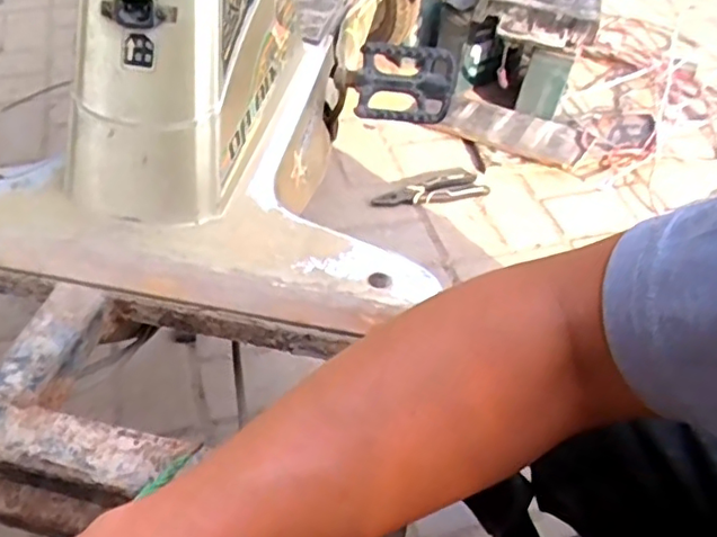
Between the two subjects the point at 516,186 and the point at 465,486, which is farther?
the point at 516,186

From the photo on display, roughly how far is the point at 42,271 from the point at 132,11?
0.679ft

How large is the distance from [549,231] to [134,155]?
2.351ft

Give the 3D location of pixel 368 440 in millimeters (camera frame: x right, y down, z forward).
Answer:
(4, 68, 263)

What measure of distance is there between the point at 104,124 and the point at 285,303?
21.0 cm

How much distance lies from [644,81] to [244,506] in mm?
1316

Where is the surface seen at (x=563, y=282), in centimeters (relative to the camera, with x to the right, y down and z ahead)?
(8.7, 0.6, 29.0)

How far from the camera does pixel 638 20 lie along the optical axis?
137.7cm

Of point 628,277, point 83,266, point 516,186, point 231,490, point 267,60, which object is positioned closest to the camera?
point 231,490

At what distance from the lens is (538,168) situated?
3.687ft

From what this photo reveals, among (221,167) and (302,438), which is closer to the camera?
(302,438)

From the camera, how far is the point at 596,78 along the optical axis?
4.378 ft

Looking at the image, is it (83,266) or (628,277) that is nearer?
(628,277)

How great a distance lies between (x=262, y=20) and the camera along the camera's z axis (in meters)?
0.580

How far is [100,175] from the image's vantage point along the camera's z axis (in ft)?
1.726

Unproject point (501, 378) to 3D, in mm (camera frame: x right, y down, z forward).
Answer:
(57, 44, 270)

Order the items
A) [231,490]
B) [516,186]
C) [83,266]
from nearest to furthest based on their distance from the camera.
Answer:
[231,490], [83,266], [516,186]

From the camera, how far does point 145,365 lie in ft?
2.778

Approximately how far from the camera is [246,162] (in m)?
0.570

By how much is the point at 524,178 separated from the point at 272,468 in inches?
37.02

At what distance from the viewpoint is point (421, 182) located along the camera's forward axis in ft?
3.586

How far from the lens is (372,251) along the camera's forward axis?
1.701 feet

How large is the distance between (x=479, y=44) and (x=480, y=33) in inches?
1.53
